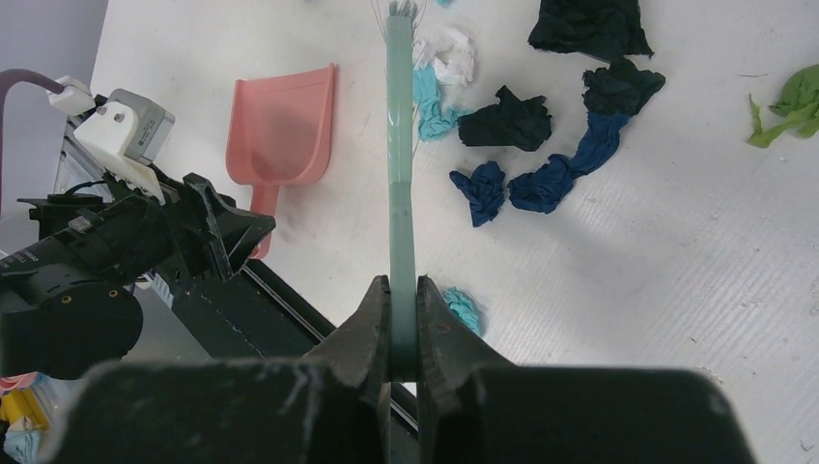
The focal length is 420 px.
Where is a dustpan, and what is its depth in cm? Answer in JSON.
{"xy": [280, 126], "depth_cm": 46.9}
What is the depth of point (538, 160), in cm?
32.9
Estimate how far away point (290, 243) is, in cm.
46.9
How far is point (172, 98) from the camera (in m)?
0.570
